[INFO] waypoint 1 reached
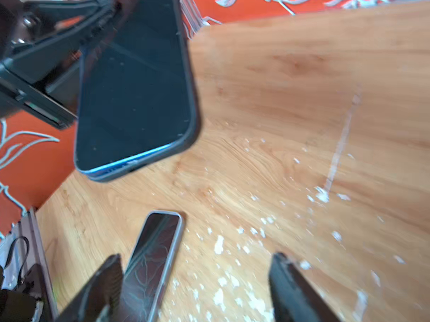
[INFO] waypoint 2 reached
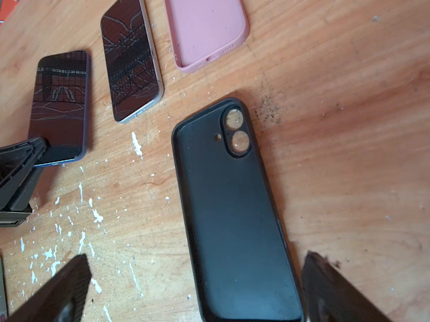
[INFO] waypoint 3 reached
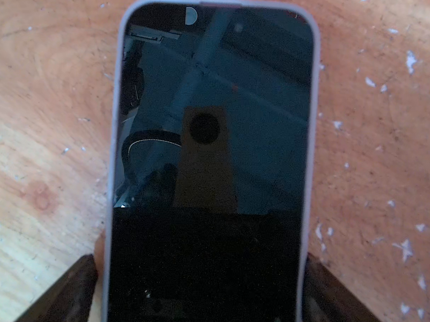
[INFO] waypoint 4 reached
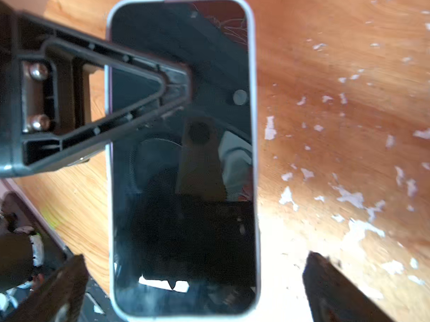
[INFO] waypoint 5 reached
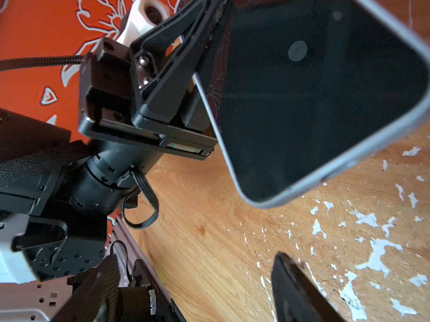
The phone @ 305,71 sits eighty-two millimetres from the gripper's fingertips.
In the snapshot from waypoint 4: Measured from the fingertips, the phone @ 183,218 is twenty-six millimetres away.
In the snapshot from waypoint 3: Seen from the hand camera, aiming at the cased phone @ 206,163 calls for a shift up.
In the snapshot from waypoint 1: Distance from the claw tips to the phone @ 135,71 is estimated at ninety-nine millimetres.
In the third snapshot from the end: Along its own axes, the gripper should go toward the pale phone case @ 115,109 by twenty-nine millimetres left and fifty-four millimetres up.
